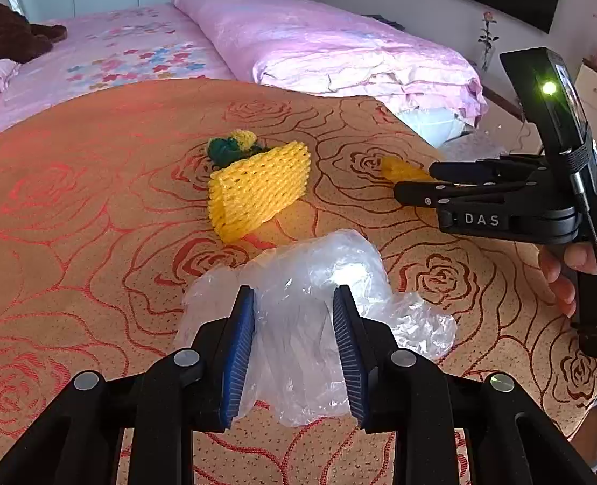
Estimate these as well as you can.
* **deeper object, pixel (386, 201) vs pixel (189, 262):** Pixel (386, 201).
* **lens-to-desk at (23, 267) distance:** 159 mm.
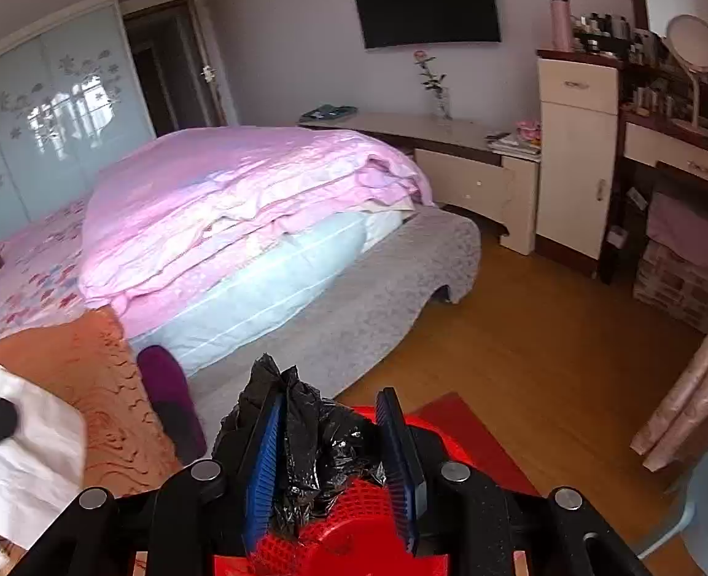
* **deeper object, the wardrobe doors at (28, 133) vs the black bag at (316, 457):** The wardrobe doors.
* **lens-to-pixel (511, 159) distance:** 1246 mm.
